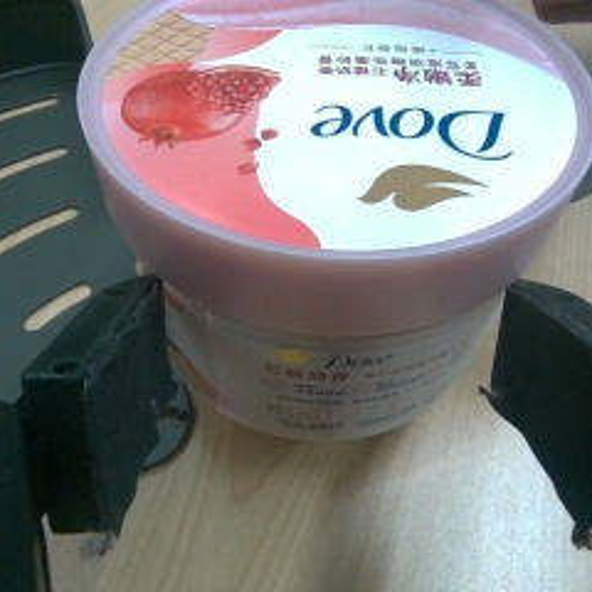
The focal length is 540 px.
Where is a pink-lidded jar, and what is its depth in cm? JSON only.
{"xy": [344, 156], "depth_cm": 8.0}
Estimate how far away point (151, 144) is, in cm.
8.1
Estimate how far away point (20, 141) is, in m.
0.240
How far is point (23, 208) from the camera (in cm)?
21.5
